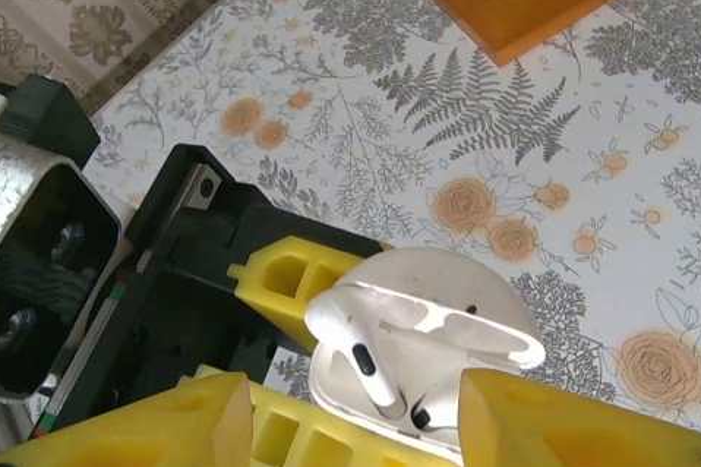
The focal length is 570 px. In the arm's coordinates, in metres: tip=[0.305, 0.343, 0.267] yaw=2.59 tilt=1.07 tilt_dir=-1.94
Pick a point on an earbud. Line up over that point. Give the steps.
Earbud: at (338, 314)
Where the gripper would land: (402, 432)
Gap right in the picture ≈ -0.008 m
Gap up in the picture ≈ 0.020 m
Picture right, in the arm's axes = (cos(yaw), sin(yaw)) = (cos(2.59), sin(2.59)) = (-0.852, 0.524)
Picture up, in the arm's axes = (-sin(yaw), cos(yaw)) = (-0.524, -0.852)
Move = gap right × picture right + gap up × picture up = -0.008 × (-0.852, 0.524) + 0.020 × (-0.524, -0.852) = (-0.004, -0.021) m
New position = tip + move = (0.305, 0.343) + (-0.004, -0.021) = (0.301, 0.322) m
Length of the move = √((-0.004)² + (-0.021)²) = 0.021 m
Lined up before moving (within 0.02 m)? 0.021 ≥ 0.02, so no
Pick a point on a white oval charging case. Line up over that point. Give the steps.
White oval charging case: at (450, 316)
Where the gripper would land: (402, 432)
Gap right in the picture ≈ 0.014 m
Gap up in the picture ≈ 0.019 m
Picture right, in the arm's axes = (cos(yaw), sin(yaw)) = (cos(2.59), sin(2.59)) = (-0.852, 0.524)
Picture up, in the arm's axes = (-sin(yaw), cos(yaw)) = (-0.524, -0.852)
Move = gap right × picture right + gap up × picture up = 0.014 × (-0.852, 0.524) + 0.019 × (-0.524, -0.852) = (-0.022, -0.009) m
New position = tip + move = (0.305, 0.343) + (-0.022, -0.009) = (0.283, 0.334) m
Length of the move = √((-0.022)² + (-0.009)²) = 0.024 m
Lined up before moving (within 0.02 m)? 0.024 ≥ 0.02, so no
